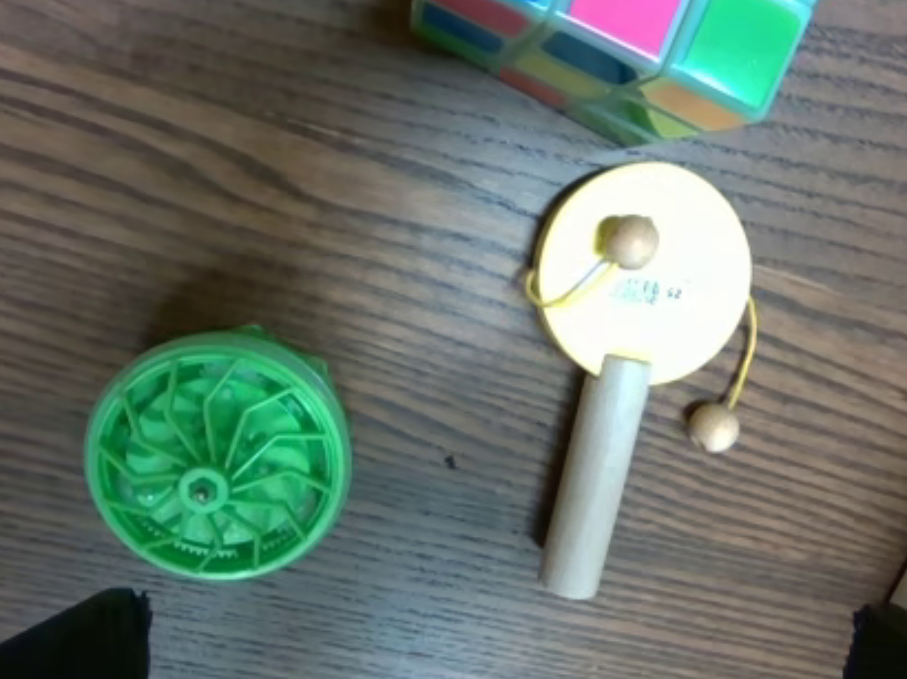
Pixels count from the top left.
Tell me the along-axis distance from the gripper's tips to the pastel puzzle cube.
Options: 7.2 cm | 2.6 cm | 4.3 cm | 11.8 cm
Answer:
4.3 cm
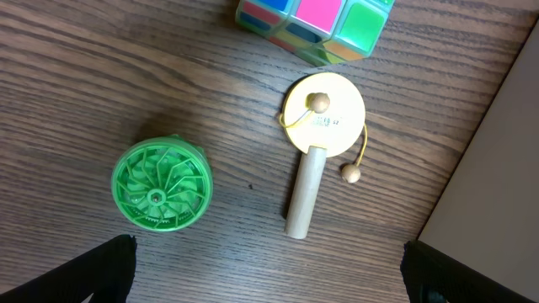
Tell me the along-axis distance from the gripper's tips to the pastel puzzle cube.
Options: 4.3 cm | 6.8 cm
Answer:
4.3 cm
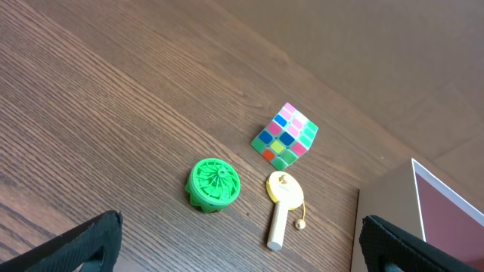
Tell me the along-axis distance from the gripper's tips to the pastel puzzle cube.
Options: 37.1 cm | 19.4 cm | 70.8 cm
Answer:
19.4 cm
